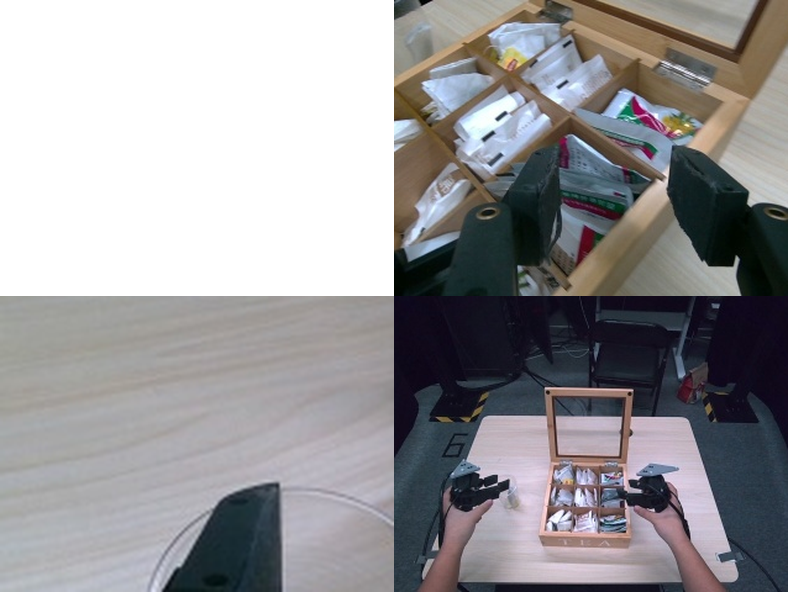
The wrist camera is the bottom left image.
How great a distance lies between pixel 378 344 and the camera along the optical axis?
339mm

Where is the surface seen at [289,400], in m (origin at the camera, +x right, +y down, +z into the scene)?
(0.047, -0.022, 0.310)

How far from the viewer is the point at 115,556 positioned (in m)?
0.251

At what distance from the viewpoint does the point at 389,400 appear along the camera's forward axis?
0.309 meters

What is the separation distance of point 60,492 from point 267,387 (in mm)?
113

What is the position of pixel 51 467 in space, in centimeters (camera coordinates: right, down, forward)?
(-6.0, 1.1, 28.3)

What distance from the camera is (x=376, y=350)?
336mm

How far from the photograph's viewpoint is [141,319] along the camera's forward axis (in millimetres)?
352

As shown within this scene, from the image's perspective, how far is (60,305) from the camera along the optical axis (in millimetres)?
360

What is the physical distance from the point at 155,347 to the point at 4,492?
0.110 meters

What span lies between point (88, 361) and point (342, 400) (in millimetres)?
129

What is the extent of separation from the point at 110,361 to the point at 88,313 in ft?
0.133

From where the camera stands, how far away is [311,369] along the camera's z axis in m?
0.325

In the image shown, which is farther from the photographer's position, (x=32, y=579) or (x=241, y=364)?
(x=241, y=364)

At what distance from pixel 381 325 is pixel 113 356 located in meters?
0.151

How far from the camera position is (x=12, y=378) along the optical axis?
1.056ft

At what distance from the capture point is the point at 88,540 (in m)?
0.257

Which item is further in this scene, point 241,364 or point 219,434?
point 241,364

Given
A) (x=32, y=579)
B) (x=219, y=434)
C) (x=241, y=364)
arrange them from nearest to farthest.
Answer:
(x=32, y=579) → (x=219, y=434) → (x=241, y=364)

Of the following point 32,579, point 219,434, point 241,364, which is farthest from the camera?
point 241,364

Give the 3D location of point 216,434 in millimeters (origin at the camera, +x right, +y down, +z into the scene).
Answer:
(10, -4, 295)

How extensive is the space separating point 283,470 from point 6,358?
0.148m
